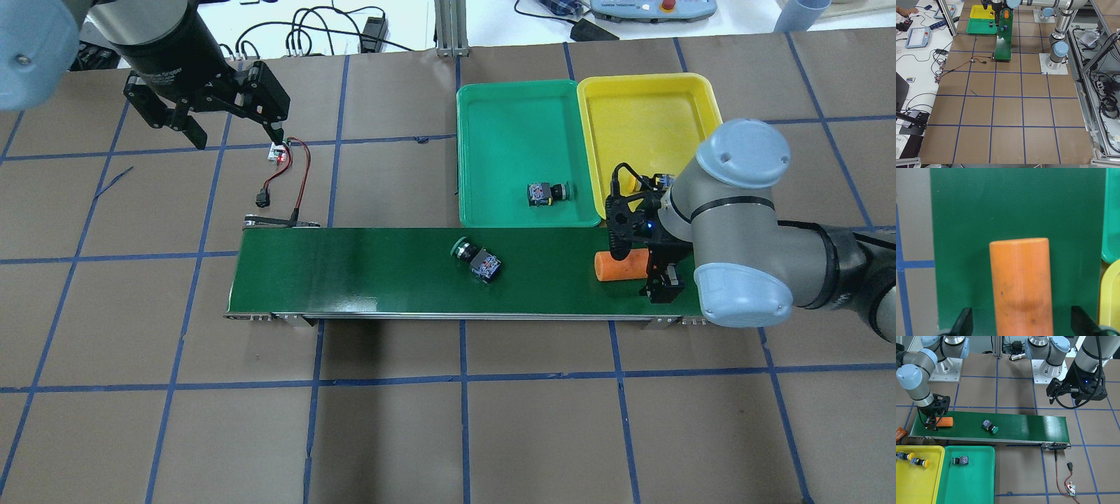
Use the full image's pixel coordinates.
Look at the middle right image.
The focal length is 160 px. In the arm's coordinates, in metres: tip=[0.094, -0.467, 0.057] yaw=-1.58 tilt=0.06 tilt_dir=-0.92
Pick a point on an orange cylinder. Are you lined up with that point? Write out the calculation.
Orange cylinder: at (1020, 279)
Spot straight below the gripper: (1020, 310)
Error right in the image ~ -0.004 m
Error up in the image ~ 0.041 m
Image right, in the arm's axes = (cos(yaw), sin(yaw)) = (cos(-1.58), sin(-1.58)) = (-0.009, -1.000)
Image up, in the arm's axes = (-sin(yaw), cos(yaw)) = (1.000, -0.009)
Move = error right * image right + error up * image up = -0.004 * (-0.009, -1.000) + 0.041 * (1.000, -0.009) = (0.041, 0.004) m
Goal = tip + move = (0.094, -0.467) + (0.041, 0.004) = (0.135, -0.463) m
Length of the move = sqrt(0.041**2 + 0.004**2) = 0.041 m
Lined up (within 0.02 m)? 0.041 >= 0.02, so no
